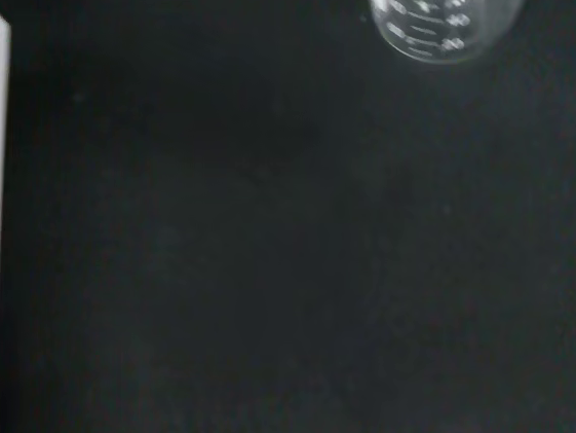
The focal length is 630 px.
Question: Next, the distance between the surface at 269,380 and the surface at 301,39.
[A] 11.8 cm
[B] 24.7 cm
[C] 5.6 cm
[D] 2.7 cm
Answer: [A]

Question: What depth does the camera see the surface at 93,112 at?
[A] 15.8 cm
[B] 32.0 cm
[C] 22.5 cm
Answer: [C]

Question: depth of the surface at 301,39
[A] 10.7 cm
[B] 46.9 cm
[C] 5.1 cm
[D] 22.4 cm
Answer: [D]

Question: Estimate the distance between the camera and the surface at 269,380.
[A] 40.7 cm
[B] 18.9 cm
Answer: [B]

